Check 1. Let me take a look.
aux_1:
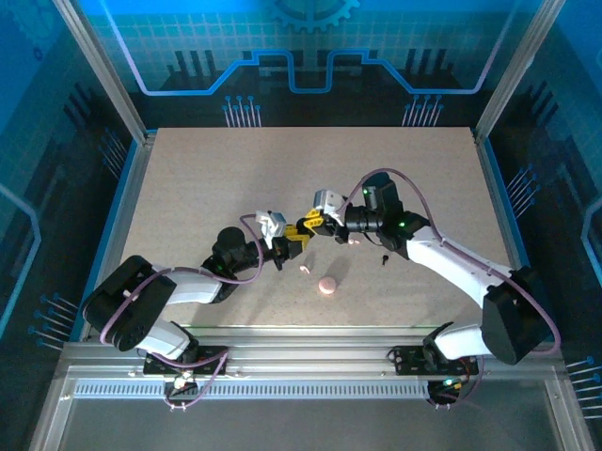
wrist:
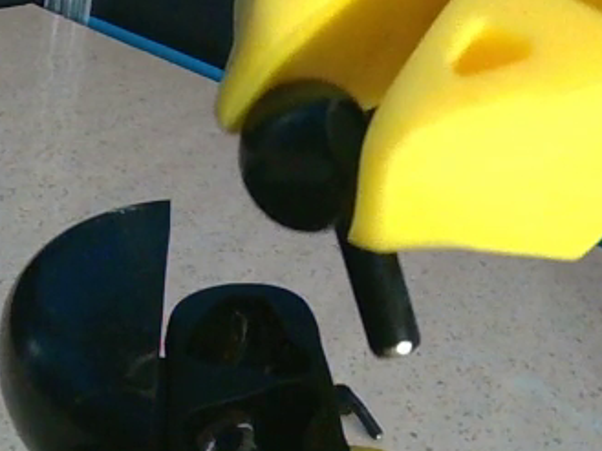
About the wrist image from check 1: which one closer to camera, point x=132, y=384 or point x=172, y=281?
point x=132, y=384
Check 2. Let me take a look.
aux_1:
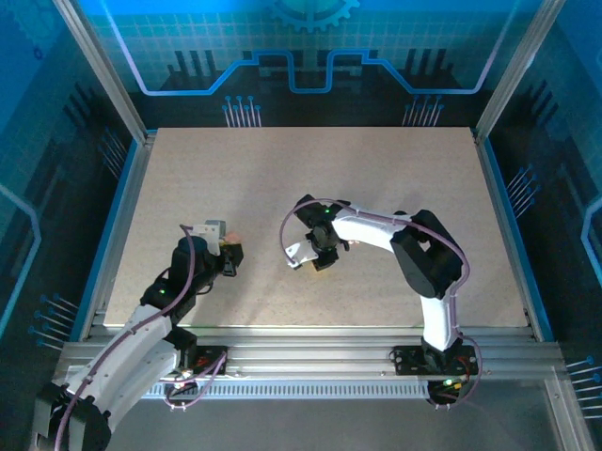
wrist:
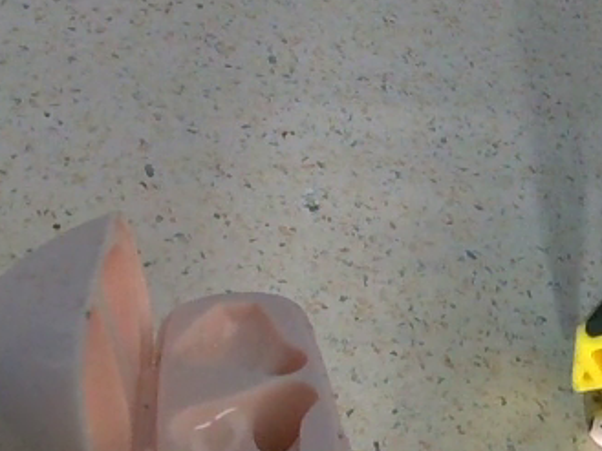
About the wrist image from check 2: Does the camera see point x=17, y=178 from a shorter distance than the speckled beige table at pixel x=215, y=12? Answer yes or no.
yes
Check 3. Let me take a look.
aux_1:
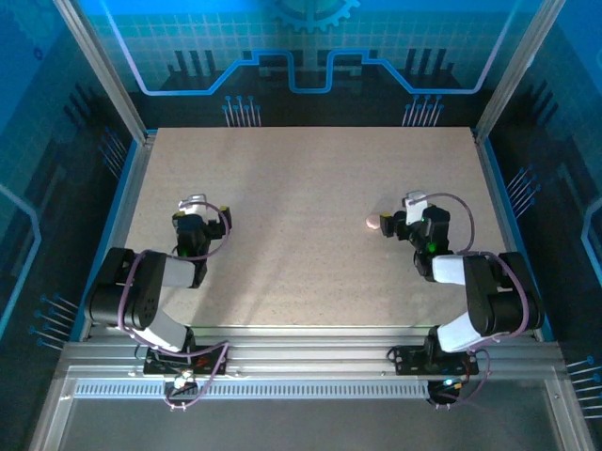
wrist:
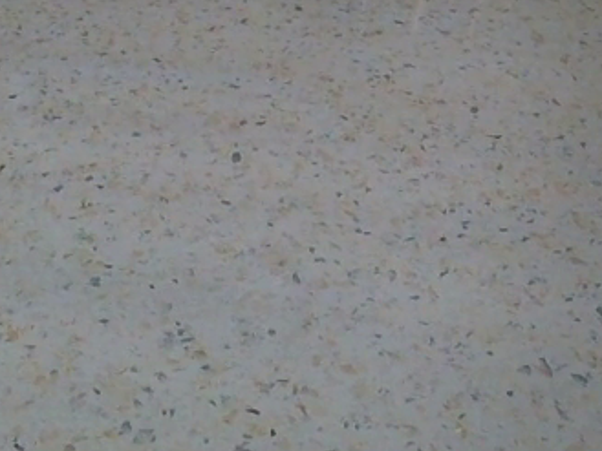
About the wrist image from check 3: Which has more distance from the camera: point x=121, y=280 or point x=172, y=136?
point x=172, y=136
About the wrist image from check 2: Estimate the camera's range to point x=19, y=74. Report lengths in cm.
25.4 cm
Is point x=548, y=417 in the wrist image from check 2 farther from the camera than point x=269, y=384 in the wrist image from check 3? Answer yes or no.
yes
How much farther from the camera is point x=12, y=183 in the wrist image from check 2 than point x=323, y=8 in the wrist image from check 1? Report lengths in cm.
16.6 cm
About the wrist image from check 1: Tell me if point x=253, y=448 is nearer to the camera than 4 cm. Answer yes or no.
no
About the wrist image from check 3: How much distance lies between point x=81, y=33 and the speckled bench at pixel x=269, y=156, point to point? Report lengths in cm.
11.3 cm
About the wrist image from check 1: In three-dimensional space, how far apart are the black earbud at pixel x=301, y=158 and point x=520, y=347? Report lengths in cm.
41.9 cm
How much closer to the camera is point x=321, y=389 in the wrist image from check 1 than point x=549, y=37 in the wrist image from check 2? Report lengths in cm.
32.2 cm
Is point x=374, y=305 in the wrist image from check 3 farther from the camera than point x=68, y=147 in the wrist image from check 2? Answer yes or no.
no
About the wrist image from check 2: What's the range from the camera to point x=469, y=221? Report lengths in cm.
31.0 cm
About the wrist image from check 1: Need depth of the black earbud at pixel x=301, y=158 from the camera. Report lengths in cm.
6.6 cm
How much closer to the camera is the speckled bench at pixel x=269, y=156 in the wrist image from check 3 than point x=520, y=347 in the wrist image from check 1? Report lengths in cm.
19.9 cm
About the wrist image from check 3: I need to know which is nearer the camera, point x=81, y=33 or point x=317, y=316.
point x=317, y=316
